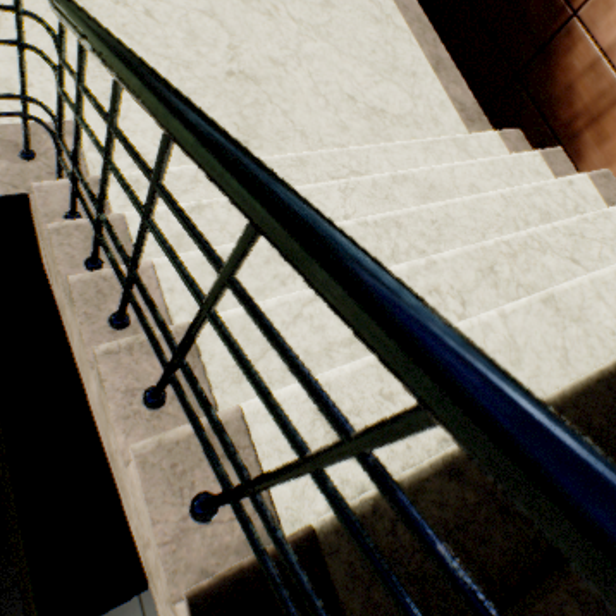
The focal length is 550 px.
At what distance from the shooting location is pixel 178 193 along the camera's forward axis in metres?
2.23

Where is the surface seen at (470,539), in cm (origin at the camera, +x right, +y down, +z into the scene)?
(34, 46, 119)

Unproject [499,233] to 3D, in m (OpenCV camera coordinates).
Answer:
(0.84, -0.33, 2.32)

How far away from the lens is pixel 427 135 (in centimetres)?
317

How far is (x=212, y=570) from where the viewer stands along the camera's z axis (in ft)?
3.86

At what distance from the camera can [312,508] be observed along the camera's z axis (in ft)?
4.21

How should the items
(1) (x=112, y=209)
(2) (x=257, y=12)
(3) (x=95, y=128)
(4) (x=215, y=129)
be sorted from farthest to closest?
(2) (x=257, y=12) → (3) (x=95, y=128) → (1) (x=112, y=209) → (4) (x=215, y=129)

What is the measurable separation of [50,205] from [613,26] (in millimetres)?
2786

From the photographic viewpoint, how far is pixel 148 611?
346 centimetres

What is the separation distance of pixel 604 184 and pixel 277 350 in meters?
2.71

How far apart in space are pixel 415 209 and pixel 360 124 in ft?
3.39

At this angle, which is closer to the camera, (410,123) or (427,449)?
(427,449)

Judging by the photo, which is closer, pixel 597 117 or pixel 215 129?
pixel 215 129

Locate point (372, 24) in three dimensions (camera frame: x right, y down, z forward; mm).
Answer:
(427, -1874, 3377)

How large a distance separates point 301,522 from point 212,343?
501mm

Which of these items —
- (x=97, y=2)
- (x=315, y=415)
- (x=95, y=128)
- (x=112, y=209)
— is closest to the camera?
(x=315, y=415)

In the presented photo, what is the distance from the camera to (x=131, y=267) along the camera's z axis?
1.30 meters

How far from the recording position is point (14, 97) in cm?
192

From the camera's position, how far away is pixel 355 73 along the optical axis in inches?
124

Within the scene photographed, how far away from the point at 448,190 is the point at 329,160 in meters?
0.59

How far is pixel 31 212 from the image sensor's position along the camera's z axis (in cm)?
231

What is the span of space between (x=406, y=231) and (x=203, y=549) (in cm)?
135

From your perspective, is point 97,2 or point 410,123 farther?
point 410,123
